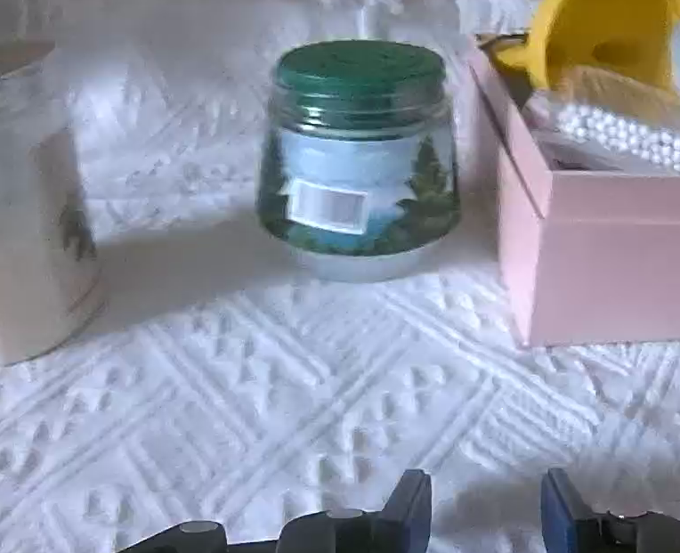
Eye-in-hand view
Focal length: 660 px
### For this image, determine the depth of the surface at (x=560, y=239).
The estimated depth of the surface at (x=560, y=239) from the camera is 20.3 cm.

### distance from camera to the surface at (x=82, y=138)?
The camera sees the surface at (x=82, y=138) at a depth of 36.2 cm.

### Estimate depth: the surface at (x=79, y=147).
The surface at (x=79, y=147) sits 36.1 cm from the camera.

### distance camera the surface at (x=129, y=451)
The surface at (x=129, y=451) sits 18.9 cm from the camera.

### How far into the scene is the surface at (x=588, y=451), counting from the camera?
The camera depth at the surface at (x=588, y=451) is 18.2 cm.

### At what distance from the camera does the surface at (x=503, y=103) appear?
In this image, the depth of the surface at (x=503, y=103) is roughly 25.5 cm.

